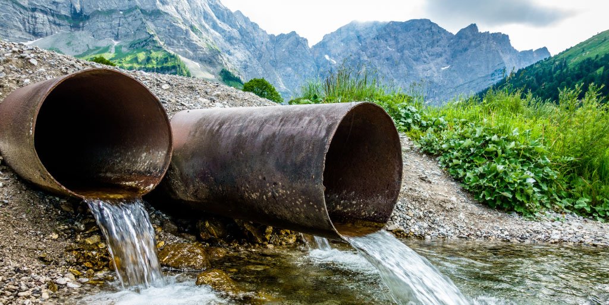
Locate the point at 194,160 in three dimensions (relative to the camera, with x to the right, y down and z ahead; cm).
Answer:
(-101, 7, 332)

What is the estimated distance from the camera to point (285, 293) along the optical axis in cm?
279

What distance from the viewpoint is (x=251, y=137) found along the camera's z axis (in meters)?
2.90

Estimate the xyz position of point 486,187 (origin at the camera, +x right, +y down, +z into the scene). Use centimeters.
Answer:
(300, 57, 596)

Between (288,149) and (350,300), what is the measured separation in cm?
124

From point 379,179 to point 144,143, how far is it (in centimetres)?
239

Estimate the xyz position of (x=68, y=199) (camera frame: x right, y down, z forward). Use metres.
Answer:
(-2.24, 0.45, 3.43)

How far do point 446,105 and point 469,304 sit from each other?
7.86 meters

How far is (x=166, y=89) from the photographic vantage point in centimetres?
676

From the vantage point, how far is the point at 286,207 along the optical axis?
2.61 m

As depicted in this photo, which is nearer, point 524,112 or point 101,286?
point 101,286

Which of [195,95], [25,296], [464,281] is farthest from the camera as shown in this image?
[195,95]

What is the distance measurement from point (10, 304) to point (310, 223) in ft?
6.42

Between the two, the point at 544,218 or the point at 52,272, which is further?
the point at 544,218

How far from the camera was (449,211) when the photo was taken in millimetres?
5551

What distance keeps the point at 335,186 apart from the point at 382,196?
0.57 meters

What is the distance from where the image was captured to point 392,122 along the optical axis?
3018mm

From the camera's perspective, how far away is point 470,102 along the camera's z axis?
9.93 meters

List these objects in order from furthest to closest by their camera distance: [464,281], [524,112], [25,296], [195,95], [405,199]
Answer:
[524,112], [195,95], [405,199], [464,281], [25,296]

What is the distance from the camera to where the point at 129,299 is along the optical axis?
2.56 m

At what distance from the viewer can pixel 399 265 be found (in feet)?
9.42

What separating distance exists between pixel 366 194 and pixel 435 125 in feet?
18.2

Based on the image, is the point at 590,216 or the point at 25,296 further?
the point at 590,216
